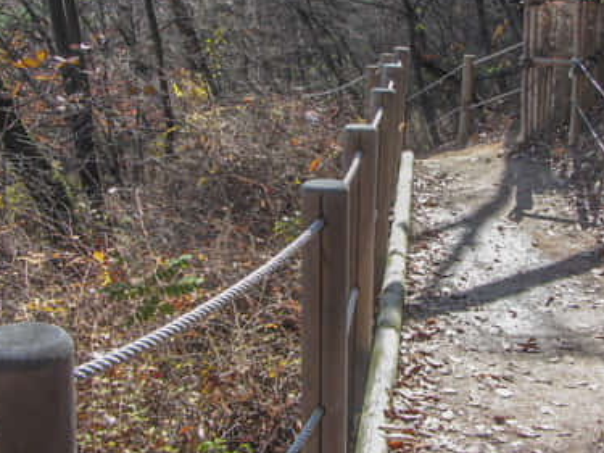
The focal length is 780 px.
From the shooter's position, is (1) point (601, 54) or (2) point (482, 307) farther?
(1) point (601, 54)

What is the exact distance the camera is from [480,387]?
4398mm

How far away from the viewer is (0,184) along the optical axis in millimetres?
6696

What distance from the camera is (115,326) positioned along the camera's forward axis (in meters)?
4.67

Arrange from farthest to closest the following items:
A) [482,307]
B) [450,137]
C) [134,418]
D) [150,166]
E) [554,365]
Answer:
1. [450,137]
2. [150,166]
3. [482,307]
4. [554,365]
5. [134,418]

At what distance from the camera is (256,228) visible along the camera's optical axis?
7115mm

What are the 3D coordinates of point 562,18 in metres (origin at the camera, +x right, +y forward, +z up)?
(3.48, 10.16, 2.77)

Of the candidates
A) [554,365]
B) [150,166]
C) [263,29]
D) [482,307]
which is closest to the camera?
[554,365]

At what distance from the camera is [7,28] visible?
16.4 metres

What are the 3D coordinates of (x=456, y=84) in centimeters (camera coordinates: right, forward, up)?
(377, 1875, 345)

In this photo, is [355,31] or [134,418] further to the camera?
[355,31]

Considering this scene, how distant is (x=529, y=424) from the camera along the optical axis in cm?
395

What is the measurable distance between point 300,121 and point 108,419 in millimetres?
4780

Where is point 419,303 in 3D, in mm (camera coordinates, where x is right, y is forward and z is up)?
(841, 5589, -549)

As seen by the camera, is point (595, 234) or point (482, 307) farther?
point (595, 234)

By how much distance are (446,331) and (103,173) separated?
6.79 meters

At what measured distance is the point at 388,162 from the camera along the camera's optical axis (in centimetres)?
574

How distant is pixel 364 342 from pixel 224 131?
404 cm

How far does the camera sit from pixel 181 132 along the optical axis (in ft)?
27.0

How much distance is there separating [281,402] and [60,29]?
296 inches

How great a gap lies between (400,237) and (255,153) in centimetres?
191

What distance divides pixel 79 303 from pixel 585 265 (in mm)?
3876

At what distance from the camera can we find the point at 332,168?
24.5 feet
